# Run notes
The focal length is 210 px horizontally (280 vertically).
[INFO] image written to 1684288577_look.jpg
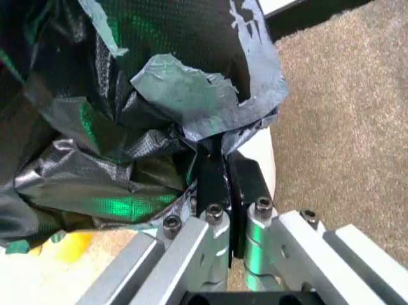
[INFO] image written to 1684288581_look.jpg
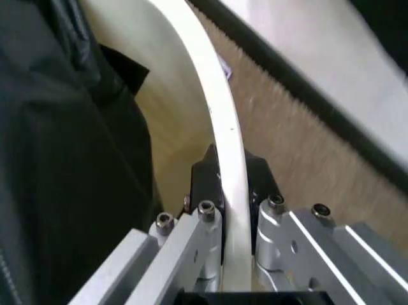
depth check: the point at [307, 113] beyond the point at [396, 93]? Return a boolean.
True
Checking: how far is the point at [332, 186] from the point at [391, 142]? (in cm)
Approximately 10.2 centimeters.
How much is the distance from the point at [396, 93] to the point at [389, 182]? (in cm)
Approximately 16.8 centimeters.
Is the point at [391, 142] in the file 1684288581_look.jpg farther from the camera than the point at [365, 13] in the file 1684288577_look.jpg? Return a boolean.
False
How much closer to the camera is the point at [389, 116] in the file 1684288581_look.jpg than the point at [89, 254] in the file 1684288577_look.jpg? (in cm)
16.3 centimeters.
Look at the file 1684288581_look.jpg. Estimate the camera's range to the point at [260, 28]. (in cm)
Approximately 34.9 centimeters.
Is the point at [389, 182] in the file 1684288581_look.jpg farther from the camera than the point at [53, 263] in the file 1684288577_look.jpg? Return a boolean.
False
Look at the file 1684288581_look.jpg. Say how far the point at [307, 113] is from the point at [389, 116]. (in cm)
Approximately 12.9 centimeters.
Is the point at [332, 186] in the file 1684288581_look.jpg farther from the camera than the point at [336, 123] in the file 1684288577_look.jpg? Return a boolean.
True
